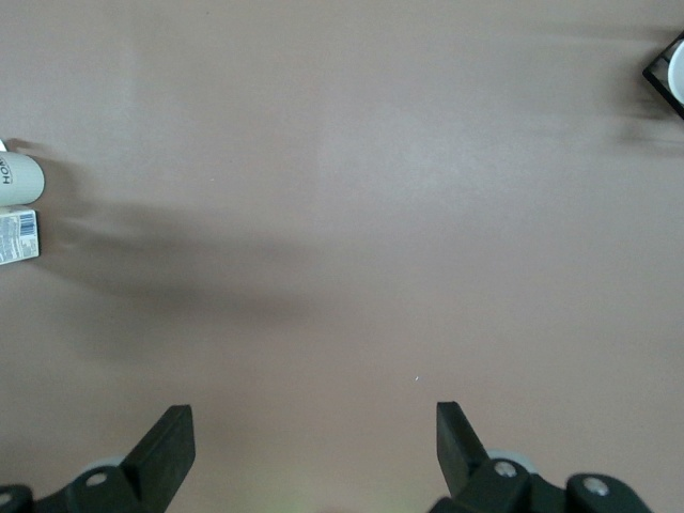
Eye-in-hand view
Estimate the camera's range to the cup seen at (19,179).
58.2 centimetres
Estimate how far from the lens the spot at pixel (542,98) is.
58.1 centimetres
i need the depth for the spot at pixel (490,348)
64.7 centimetres
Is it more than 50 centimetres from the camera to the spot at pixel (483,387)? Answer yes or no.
yes
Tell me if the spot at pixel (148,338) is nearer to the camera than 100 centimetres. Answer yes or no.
yes
